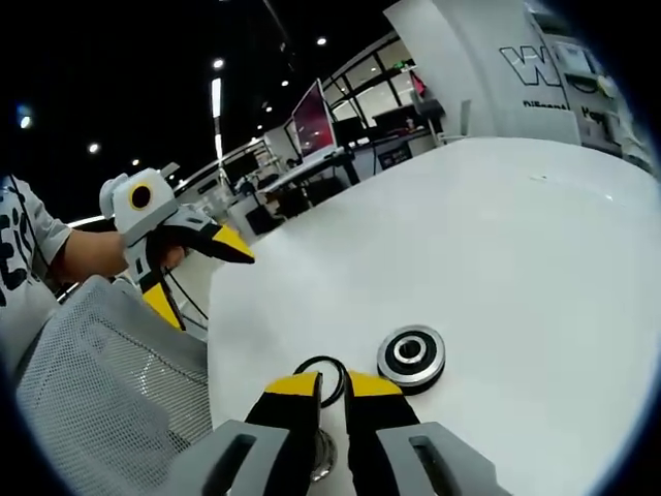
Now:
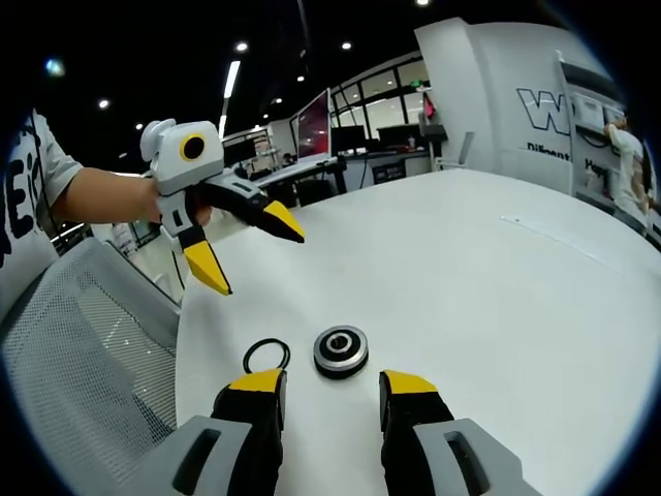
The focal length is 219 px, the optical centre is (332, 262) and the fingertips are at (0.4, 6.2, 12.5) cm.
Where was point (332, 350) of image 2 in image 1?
[402, 361]
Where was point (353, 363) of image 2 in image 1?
[431, 374]
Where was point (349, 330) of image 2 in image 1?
[418, 330]
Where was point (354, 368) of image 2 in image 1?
[432, 379]
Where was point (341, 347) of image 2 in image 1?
[413, 355]
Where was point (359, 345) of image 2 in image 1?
[436, 350]
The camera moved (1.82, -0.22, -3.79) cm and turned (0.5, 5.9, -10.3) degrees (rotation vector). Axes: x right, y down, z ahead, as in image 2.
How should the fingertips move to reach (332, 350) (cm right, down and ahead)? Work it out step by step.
In image 1: (402, 361)
Lens distortion: too large to triangulate
Estimated depth ≈ 15.1 cm
Right of the camera ≈ 0.0 cm
Down from the camera ≈ 6.5 cm
Offset = (right, down, depth) − fingertips = (0.0, 6.5, 15.1) − (0.4, 6.2, 12.5) = (-0.4, 0.3, 2.6) cm
Between the fingers? no
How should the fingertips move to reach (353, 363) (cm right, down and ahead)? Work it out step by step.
In image 1: (431, 374)
Lens distortion: too large to triangulate
Estimated depth ≈ 14.2 cm
Right of the camera ≈ 1.5 cm
Down from the camera ≈ 7.1 cm
Offset = (right, down, depth) − fingertips = (1.5, 7.1, 14.2) − (0.4, 6.2, 12.5) = (1.1, 0.9, 1.7) cm
Between the fingers? no
